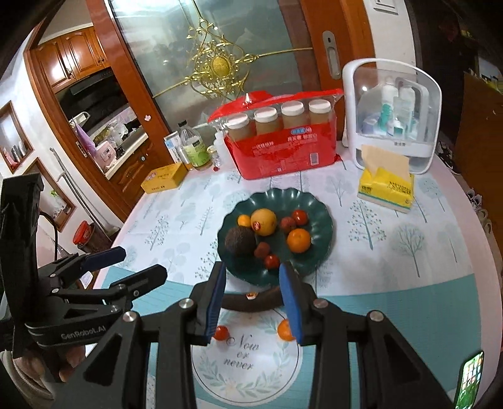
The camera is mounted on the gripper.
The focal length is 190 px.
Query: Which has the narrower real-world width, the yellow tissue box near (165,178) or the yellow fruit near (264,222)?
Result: yellow fruit
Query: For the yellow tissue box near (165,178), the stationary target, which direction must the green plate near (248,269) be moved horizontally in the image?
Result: left
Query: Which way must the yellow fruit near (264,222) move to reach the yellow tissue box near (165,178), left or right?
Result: left
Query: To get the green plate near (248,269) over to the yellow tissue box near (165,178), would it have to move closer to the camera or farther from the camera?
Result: farther
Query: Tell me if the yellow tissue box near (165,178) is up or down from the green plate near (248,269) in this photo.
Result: up
